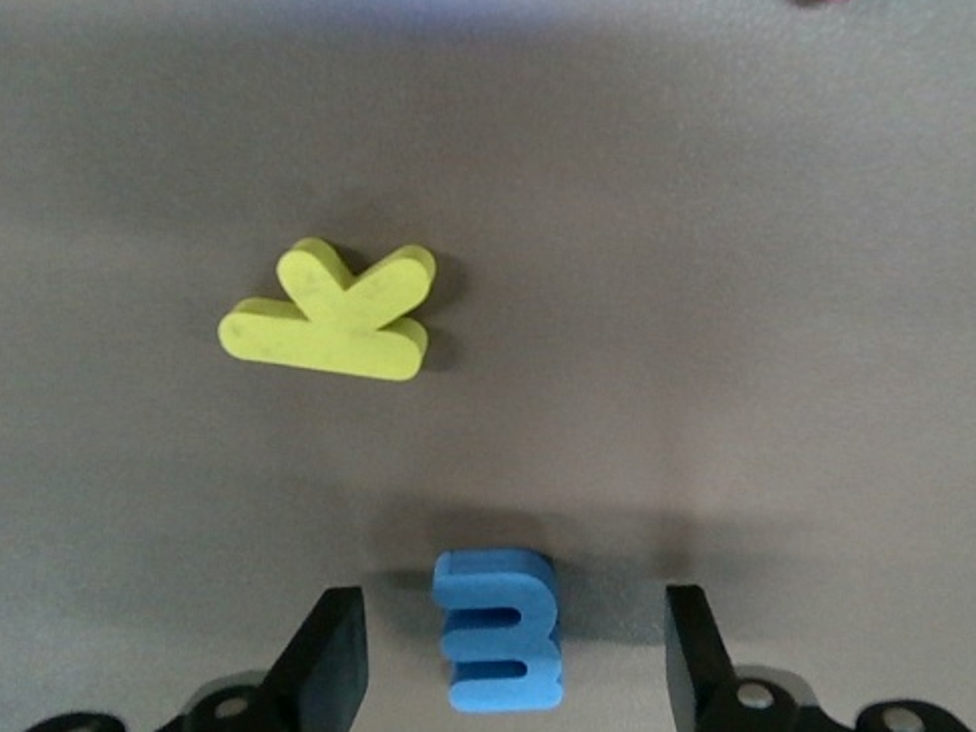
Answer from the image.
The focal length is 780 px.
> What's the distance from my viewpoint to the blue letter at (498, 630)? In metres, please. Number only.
0.151
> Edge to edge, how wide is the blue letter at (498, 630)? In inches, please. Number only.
0.9
